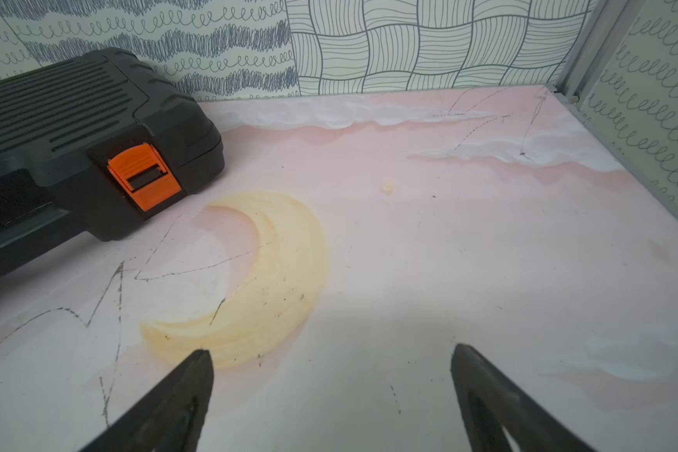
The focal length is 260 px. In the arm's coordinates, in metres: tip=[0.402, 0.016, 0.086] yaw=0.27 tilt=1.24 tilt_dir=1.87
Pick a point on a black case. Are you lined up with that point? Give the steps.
Black case: pixel (50, 121)
Going straight down, the gripper lands at: (340, 406)
Offset right in the image ≈ -0.244 m
Offset up in the image ≈ 0.176 m
Image right, in the arm's axes = (cos(yaw), sin(yaw)) = (cos(0.27), sin(0.27)) = (0.964, 0.267)
Image up, in the arm's axes = (-sin(yaw), cos(yaw)) = (-0.267, 0.964)
Move = offset right × image right + offset up × image up = -0.244 × (0.964, 0.267) + 0.176 × (-0.267, 0.964) = (-0.282, 0.105) m
Target = tip + move = (0.402, 0.016) + (-0.282, 0.105) = (0.120, 0.121) m
Length of the move = √((-0.282)² + 0.105²) = 0.301 m
Lined up (within 0.02 m)? 0.301 ≥ 0.02, so no
